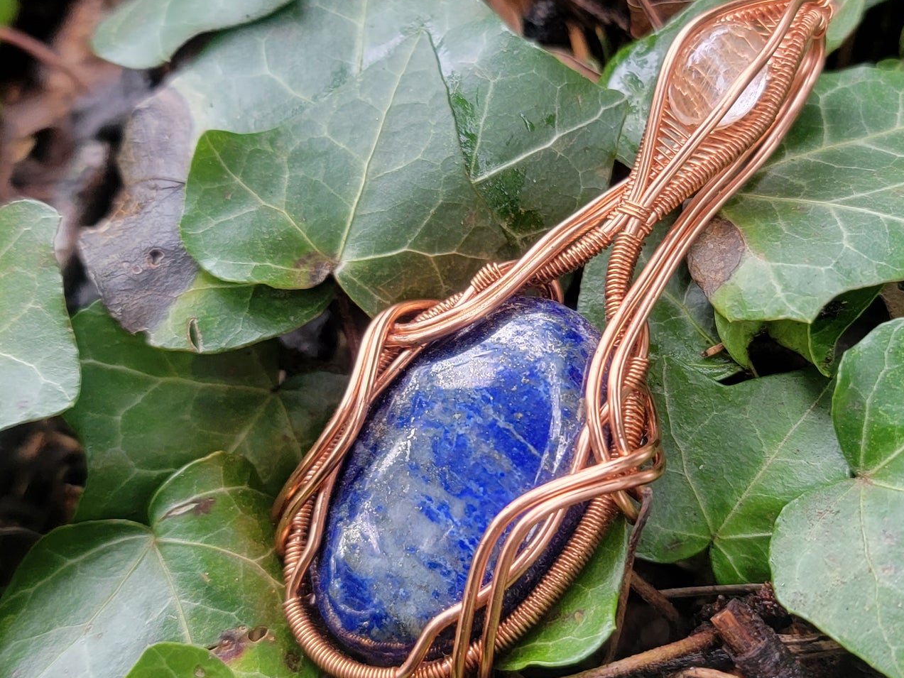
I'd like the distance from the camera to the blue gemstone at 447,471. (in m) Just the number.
0.126

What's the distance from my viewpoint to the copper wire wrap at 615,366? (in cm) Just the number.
12.6

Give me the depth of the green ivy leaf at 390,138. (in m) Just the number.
0.135

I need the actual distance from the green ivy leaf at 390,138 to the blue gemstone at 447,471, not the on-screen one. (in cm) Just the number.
3.0

